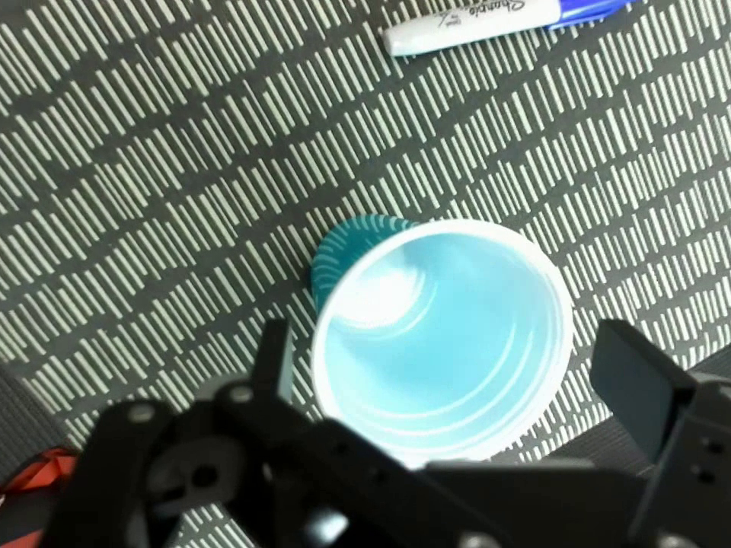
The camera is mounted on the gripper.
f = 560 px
measured depth of the cup at (452, 304) - 28.4 cm
range to pixel (415, 524) - 7.3 cm
camera range to pixel (308, 239) - 28.8 cm
d(the cup at (452, 304), pixel (272, 290)) - 9.3 cm
pixel (210, 51) camera depth - 25.1 cm
range to pixel (272, 290) - 29.1 cm
pixel (370, 473) depth estimate - 8.5 cm
